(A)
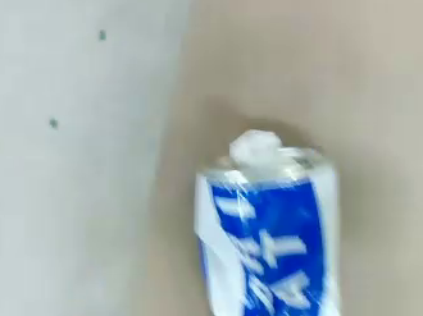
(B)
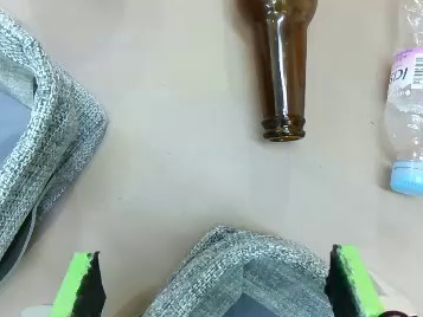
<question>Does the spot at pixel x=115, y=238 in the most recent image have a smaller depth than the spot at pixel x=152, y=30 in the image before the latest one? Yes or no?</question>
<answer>Yes.</answer>
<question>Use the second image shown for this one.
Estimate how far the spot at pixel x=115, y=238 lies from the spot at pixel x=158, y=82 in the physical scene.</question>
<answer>10.3cm.</answer>
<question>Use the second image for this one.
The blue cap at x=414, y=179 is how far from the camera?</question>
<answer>25.5cm.</answer>
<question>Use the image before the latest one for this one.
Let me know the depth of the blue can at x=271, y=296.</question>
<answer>16.8cm.</answer>
